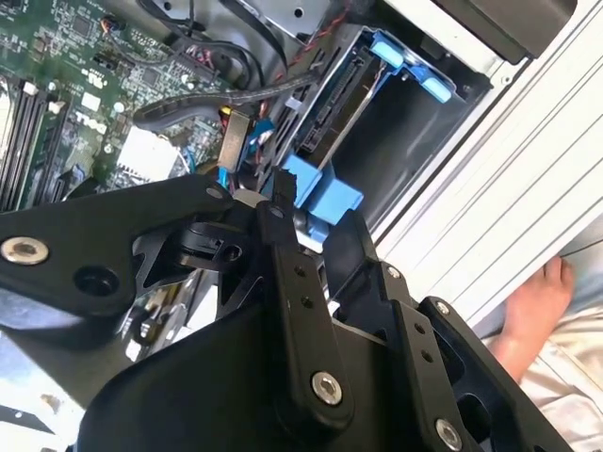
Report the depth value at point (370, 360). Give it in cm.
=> 8.5 cm
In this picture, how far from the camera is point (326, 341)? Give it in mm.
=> 74 mm
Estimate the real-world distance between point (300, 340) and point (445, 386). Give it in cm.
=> 3.4 cm
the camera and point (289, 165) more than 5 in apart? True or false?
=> true
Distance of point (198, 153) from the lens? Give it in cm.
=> 33.9 cm
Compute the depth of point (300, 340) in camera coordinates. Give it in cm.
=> 7.1 cm
